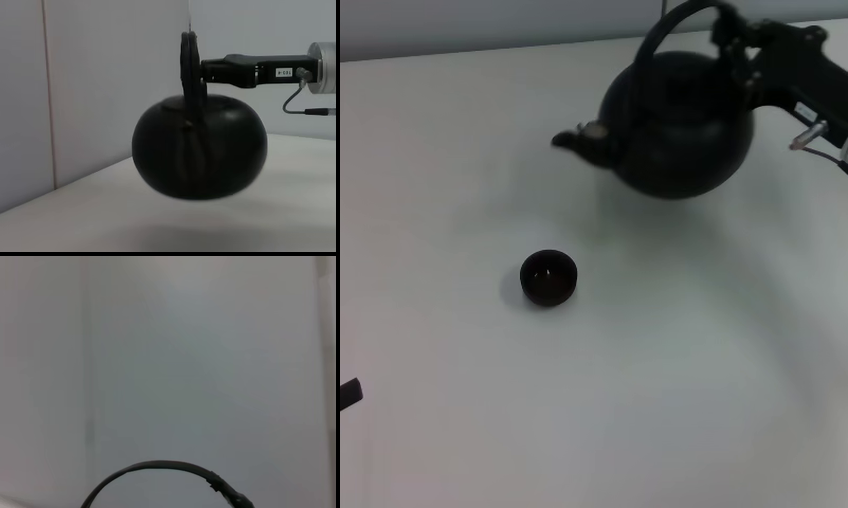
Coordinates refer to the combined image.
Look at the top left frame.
camera-to-teapot at pixel (201, 148) distance	44.1 centimetres
the pale wall at pixel (82, 28) depth from viewpoint	71.5 centimetres
the handle at pixel (191, 73) vs the spot at (96, 145) farther	the spot at (96, 145)
the spot at (282, 110) depth	96.0 centimetres
the spot at (67, 219) depth estimate	58.8 centimetres
the spot at (251, 136) range from camera	45.7 centimetres
the spot at (157, 6) camera distance	89.2 centimetres
